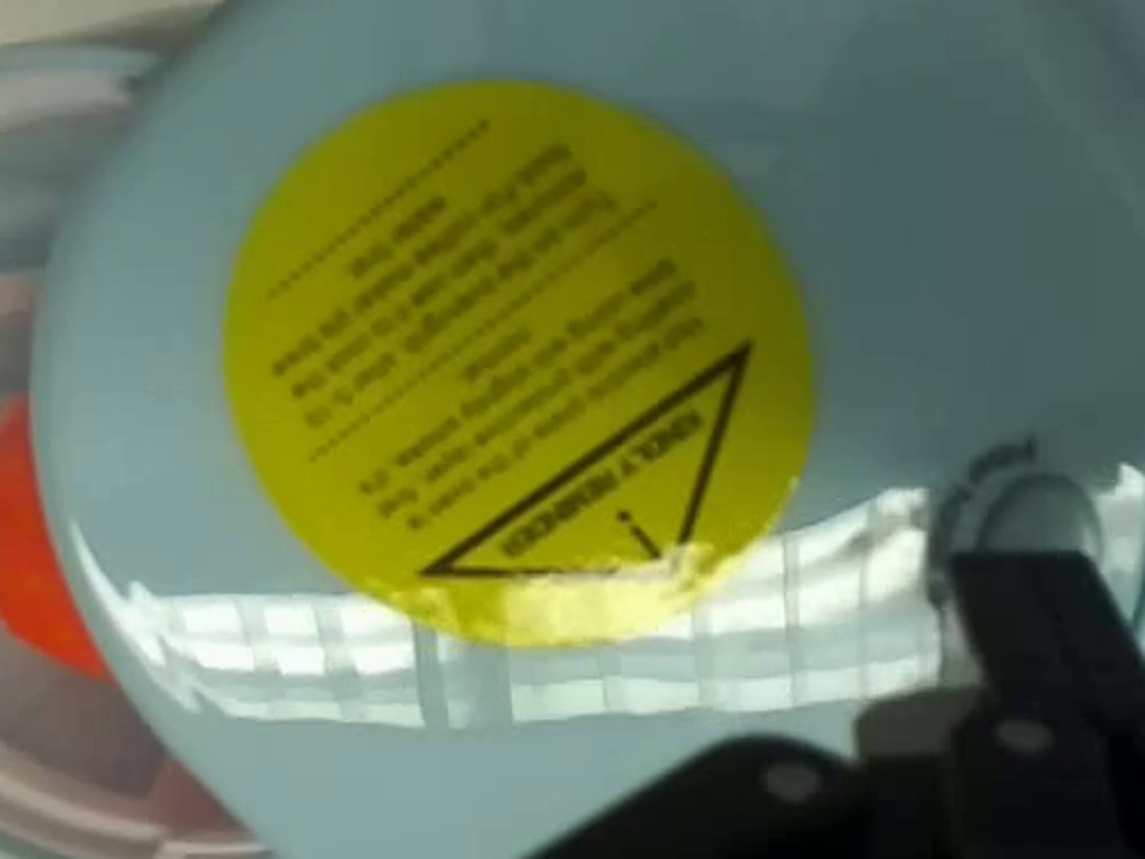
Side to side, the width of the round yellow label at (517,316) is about 64 mm.
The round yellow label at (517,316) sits 178 mm from the camera.
